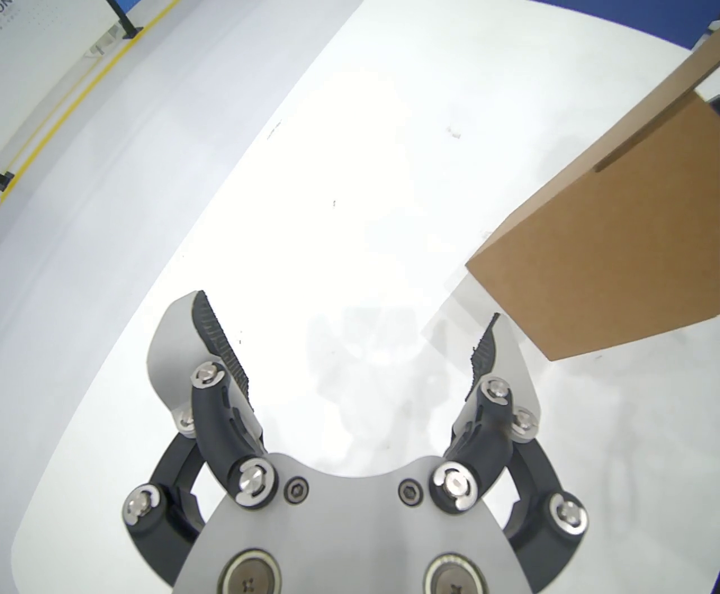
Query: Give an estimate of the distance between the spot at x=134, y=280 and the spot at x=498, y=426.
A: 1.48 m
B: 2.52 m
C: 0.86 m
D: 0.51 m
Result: A
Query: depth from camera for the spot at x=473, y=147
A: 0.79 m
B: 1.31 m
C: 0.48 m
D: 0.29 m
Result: D
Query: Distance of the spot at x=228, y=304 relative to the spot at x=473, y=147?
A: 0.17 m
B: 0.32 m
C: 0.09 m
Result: B
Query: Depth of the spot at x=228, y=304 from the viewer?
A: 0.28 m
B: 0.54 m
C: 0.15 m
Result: A
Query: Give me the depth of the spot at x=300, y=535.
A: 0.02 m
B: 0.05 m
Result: B
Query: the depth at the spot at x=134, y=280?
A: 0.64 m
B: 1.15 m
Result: B
